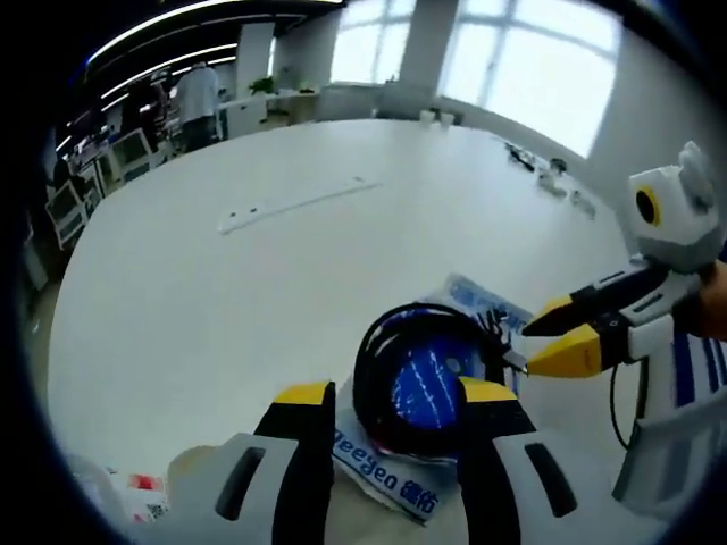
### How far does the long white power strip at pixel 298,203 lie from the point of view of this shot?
0.335 metres

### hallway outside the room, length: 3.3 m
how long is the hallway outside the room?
the hallway outside the room is 3.3 m long.

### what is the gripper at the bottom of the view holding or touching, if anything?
its jaws are at a coiled black cable lying on blue and white packaging.

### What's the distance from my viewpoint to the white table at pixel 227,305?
0.198 metres

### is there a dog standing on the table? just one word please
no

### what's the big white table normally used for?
it's normally used for putting things on and working at.

